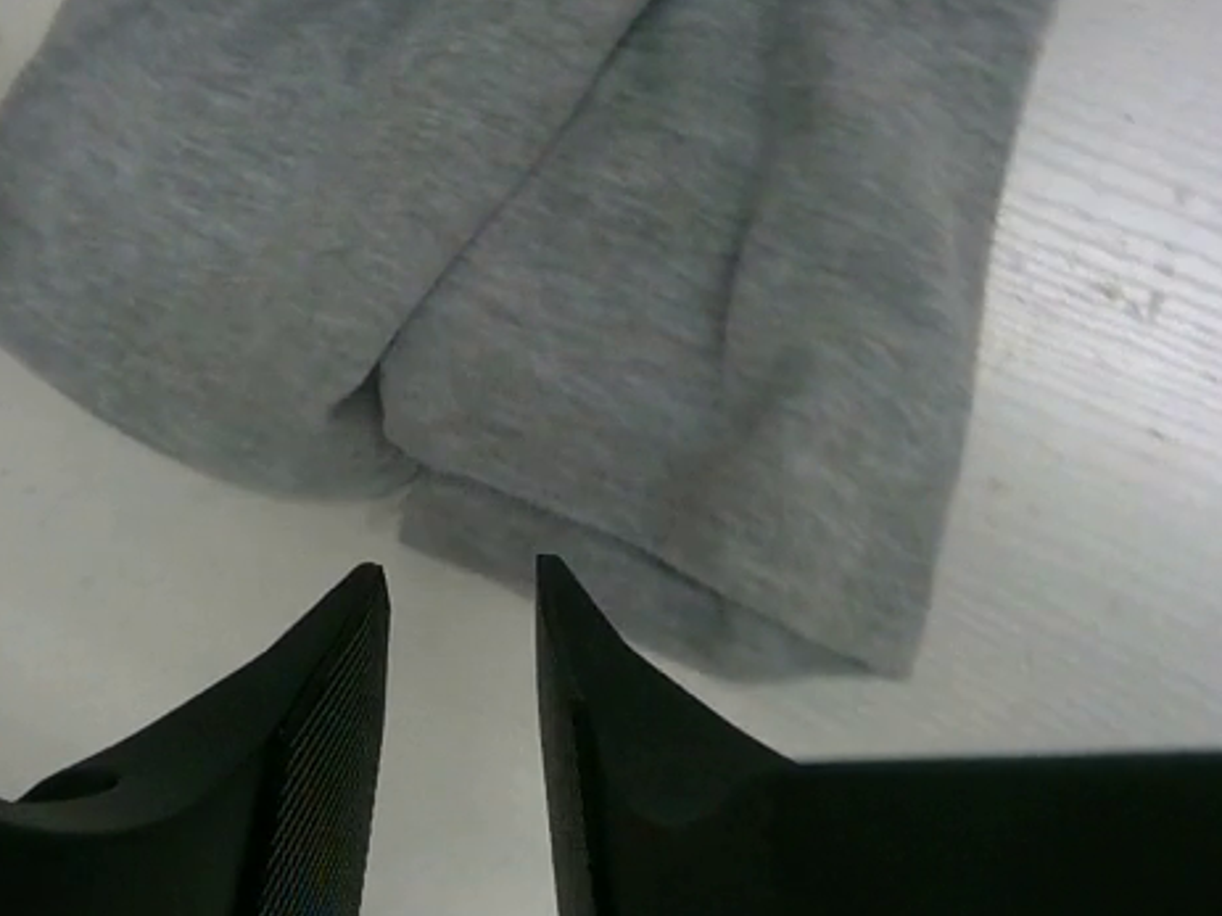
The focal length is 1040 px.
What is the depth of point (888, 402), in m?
0.18
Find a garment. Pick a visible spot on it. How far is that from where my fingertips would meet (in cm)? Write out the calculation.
Where the fingertips would meet: pixel (458, 585), depth ≈ 14.9 cm
Garment: pixel (542, 178), depth ≈ 20.3 cm
Forward = object depth - fingertip depth = 20.3 - 14.9 = 5.4 cm
Right of the fingertips ≈ 1.5 cm
Down from the fingertips ≈ -7.2 cm
Total distance = √(forward² + right² + down²) = √(5.4² + 1.5² + (-7.2)²) = 9.1 cm
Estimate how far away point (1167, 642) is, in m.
0.18
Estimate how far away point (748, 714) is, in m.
0.20
